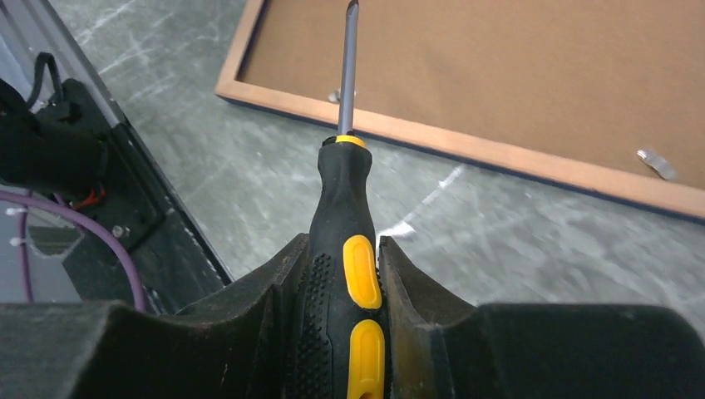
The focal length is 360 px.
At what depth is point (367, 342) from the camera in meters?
0.095

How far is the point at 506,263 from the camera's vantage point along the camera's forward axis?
23.3cm

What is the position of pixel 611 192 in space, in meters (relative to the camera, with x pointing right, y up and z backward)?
(0.150, 0.003, -0.213)

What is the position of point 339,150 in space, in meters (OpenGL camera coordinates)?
(-0.007, 0.017, -0.128)

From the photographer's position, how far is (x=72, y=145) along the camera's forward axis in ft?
0.985

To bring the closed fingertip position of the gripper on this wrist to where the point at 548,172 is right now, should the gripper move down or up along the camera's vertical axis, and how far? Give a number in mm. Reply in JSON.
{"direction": "up", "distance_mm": 34}

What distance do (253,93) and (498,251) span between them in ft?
0.714

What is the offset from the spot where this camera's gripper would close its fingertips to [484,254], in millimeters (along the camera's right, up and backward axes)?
(89, -19, -89)

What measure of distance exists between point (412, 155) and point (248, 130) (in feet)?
0.470

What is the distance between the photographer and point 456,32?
0.255 m

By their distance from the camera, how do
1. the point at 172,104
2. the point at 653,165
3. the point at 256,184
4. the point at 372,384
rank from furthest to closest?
the point at 172,104 > the point at 256,184 > the point at 653,165 > the point at 372,384

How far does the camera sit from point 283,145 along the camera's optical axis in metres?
0.294

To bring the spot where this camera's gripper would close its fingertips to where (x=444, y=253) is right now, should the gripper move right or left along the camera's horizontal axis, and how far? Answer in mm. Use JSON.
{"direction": "right", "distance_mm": 64}

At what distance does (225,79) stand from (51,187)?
169 millimetres

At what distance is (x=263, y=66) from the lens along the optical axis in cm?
29.9

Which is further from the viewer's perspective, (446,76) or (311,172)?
(311,172)

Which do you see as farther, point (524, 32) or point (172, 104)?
point (172, 104)

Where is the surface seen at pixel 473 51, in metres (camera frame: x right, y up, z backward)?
(0.080, 0.101, -0.250)

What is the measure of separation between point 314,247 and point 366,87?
185 millimetres

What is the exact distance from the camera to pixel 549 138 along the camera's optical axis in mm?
228

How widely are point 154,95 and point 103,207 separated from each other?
11.5cm

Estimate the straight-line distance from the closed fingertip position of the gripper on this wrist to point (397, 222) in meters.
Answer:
0.114

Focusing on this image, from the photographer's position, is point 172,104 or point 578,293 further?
point 172,104

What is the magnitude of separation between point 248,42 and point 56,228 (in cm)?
26.4

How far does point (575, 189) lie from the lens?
0.224m

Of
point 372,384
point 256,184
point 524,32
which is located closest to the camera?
point 372,384

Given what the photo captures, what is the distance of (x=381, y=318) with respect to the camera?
0.101 metres
